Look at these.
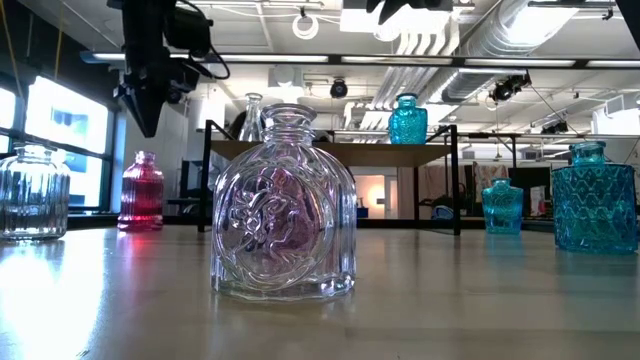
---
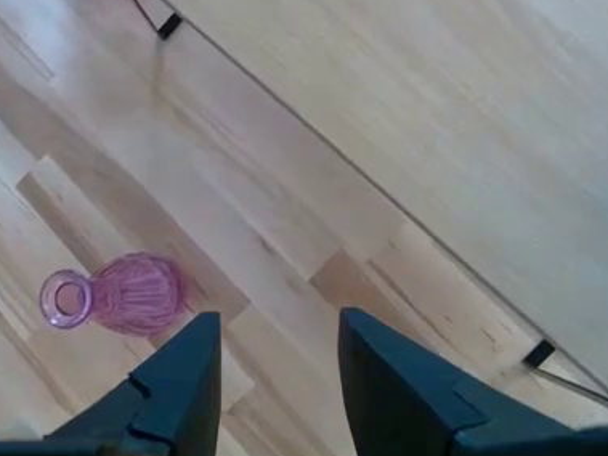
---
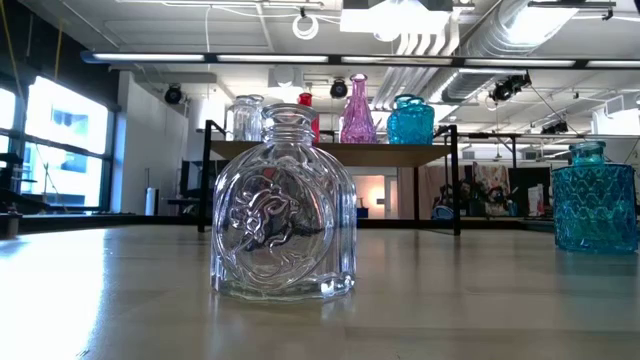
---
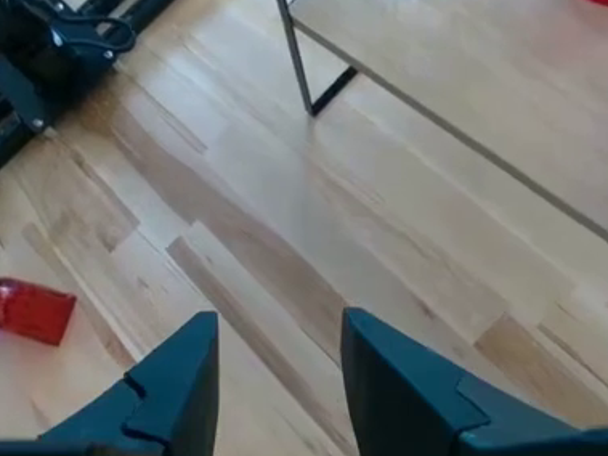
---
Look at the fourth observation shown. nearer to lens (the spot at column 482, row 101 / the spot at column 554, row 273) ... the spot at column 482, row 101
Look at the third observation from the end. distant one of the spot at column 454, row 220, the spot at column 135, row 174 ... the spot at column 135, row 174
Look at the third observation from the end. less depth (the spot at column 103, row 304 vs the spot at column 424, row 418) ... the spot at column 424, row 418
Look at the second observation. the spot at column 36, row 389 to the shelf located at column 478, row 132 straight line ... 40.6cm
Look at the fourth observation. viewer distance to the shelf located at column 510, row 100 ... 32.6cm
